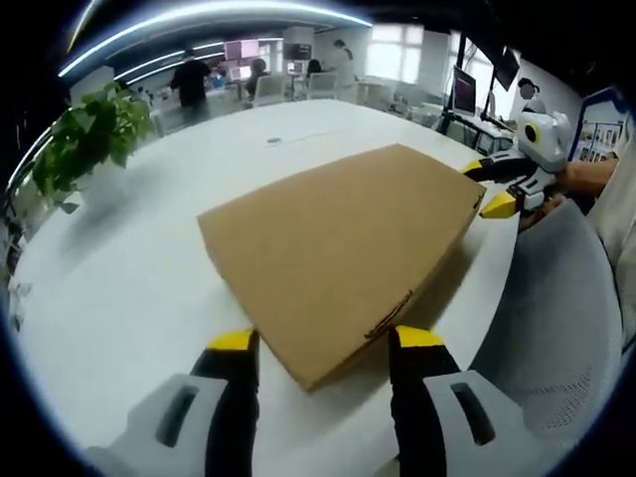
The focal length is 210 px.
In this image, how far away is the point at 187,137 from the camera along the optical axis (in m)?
0.618

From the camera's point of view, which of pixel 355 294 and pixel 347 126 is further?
pixel 347 126

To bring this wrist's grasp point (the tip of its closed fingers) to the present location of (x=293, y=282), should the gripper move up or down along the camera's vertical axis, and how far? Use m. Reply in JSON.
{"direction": "up", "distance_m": 0.026}

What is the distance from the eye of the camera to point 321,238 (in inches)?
5.23

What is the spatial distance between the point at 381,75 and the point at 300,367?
5.711 meters

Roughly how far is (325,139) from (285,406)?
57.9 cm

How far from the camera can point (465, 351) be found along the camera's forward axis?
16.3 cm

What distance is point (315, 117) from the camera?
73.0 cm

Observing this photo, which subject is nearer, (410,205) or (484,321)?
(410,205)

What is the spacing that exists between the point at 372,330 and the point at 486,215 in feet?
0.655

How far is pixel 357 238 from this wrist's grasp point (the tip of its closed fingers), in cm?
5.6

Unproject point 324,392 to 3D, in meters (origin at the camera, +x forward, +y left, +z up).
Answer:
(0.144, 0.001, -0.132)

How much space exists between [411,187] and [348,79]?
394.0 centimetres

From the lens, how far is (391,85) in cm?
390.5

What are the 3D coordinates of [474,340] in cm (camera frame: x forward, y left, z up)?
(17.0, -16.7, -11.6)

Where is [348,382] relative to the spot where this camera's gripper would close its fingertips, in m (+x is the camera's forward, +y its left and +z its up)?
(0.026, -0.022, -0.076)

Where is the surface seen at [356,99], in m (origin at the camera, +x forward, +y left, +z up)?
(3.735, -0.647, 2.895)

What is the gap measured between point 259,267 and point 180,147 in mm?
697

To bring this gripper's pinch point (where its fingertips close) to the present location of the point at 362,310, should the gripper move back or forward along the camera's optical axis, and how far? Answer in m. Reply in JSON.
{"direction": "back", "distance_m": 0.025}

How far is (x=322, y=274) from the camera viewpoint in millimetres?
114

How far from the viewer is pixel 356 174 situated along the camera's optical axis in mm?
195

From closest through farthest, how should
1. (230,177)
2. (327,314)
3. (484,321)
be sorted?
(327,314) < (484,321) < (230,177)

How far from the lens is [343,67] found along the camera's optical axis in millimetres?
2739

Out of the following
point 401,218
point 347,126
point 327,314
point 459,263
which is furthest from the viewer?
point 347,126

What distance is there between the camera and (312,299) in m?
0.104

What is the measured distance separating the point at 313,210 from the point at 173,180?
0.425 m

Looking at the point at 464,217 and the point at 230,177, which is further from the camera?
the point at 230,177
